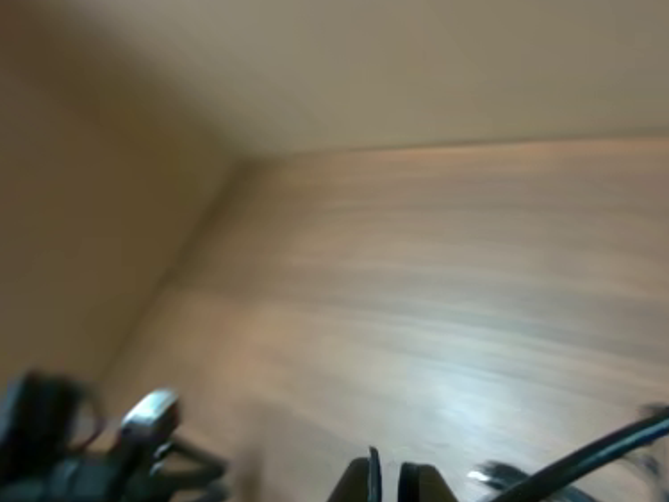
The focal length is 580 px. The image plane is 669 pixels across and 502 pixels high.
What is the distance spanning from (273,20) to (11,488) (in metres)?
0.55

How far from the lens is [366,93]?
73.3 centimetres

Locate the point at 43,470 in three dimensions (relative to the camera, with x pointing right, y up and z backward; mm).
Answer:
(-262, -200, -547)

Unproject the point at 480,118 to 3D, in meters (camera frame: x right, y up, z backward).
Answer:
(0.171, 0.153, -0.662)

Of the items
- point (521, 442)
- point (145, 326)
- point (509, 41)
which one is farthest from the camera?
point (145, 326)

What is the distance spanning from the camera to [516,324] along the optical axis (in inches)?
20.50

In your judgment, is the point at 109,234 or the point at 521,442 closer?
the point at 521,442

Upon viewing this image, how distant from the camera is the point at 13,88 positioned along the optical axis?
0.90 meters

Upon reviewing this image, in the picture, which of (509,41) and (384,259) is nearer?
(509,41)

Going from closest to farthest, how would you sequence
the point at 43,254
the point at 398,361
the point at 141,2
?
the point at 398,361 → the point at 141,2 → the point at 43,254

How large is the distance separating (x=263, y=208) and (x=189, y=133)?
20.9 cm

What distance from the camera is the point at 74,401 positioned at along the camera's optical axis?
0.59 metres

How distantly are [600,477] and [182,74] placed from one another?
819 millimetres

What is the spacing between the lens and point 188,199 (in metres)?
1.06

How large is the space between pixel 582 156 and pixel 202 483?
19.68 inches

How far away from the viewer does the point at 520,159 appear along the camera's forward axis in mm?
640

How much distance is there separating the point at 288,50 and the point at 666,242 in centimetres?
49.3

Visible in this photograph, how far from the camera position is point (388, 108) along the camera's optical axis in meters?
0.74

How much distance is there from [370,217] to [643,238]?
14.19 inches

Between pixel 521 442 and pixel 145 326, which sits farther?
pixel 145 326

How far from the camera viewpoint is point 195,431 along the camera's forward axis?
0.75 m

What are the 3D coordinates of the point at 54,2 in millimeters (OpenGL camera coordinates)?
(-409, 365, -914)

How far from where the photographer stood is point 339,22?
0.64 metres
